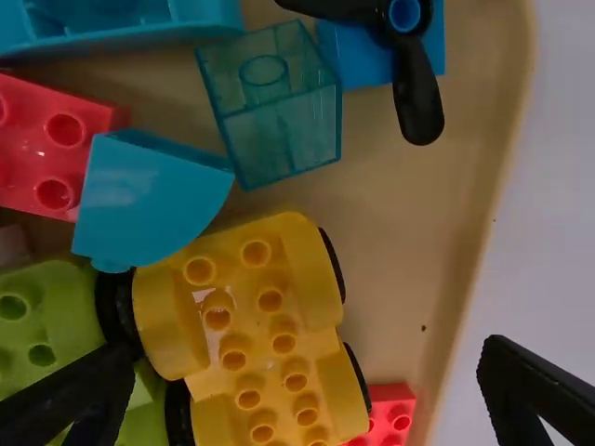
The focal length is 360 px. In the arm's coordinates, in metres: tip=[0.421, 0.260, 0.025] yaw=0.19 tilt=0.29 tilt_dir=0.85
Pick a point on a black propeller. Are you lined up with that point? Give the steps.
Black propeller: at (417, 94)
Where the gripper would land: (290, 313)
Gap right in the picture ≈ 0.034 m
Gap up in the picture ≈ 0.067 m
Picture right, in the arm's axes = (cos(yaw), sin(yaw)) = (cos(0.19), sin(0.19)) = (0.982, 0.189)
Picture up, in the arm's axes = (-sin(yaw), cos(yaw)) = (-0.189, 0.982)
Move = gap right · picture right + gap up · picture up = 0.034 · (0.982, 0.189) + 0.067 · (-0.189, 0.982) = (0.021, 0.072) m
Target = tip + move = (0.421, 0.260) + (0.021, 0.072) = (0.442, 0.332) m
Distance to move = √(0.021² + 0.072²) = 0.075 m
Lined up (within 0.02 m)? 0.075 ≥ 0.02, so no
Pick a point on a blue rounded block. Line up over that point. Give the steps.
Blue rounded block: at (148, 200)
Where the gripper would land: (290, 313)
Gap right in the picture ≈ -0.037 m
Gap up in the picture ≈ 0.041 m
Picture right, in the arm's axes = (cos(yaw), sin(yaw)) = (cos(0.19), sin(0.19)) = (0.982, 0.189)
Picture up, in the arm's axes = (-sin(yaw), cos(yaw)) = (-0.189, 0.982)
Move = gap right · picture right + gap up · picture up = -0.037 · (0.982, 0.189) + 0.041 · (-0.189, 0.982) = (-0.044, 0.033) m
Target = tip + move = (0.421, 0.260) + (-0.044, 0.033) = (0.377, 0.293) m
Distance to move = √((-0.044)² + 0.033²) = 0.055 m
Lined up already (within 0.02 m)? 0.055 ≥ 0.02, so no
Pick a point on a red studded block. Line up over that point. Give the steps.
Red studded block: at (60, 148)
Where the gripper would land: (290, 313)
Gap right in the picture ≈ -0.058 m
Gap up in the picture ≈ 0.054 m
Picture right, in the arm's axes = (cos(yaw), sin(yaw)) = (cos(0.19), sin(0.19)) = (0.982, 0.189)
Picture up, in the arm's axes = (-sin(yaw), cos(yaw)) = (-0.189, 0.982)
Move = gap right · picture right + gap up · picture up = -0.058 · (0.982, 0.189) + 0.054 · (-0.189, 0.982) = (-0.067, 0.042) m
Target = tip + move = (0.421, 0.260) + (-0.067, 0.042) = (0.354, 0.302) m
Distance to move = √((-0.067)² + 0.042²) = 0.079 m
Lined up already (within 0.02 m)? 0.079 ≥ 0.02, so no
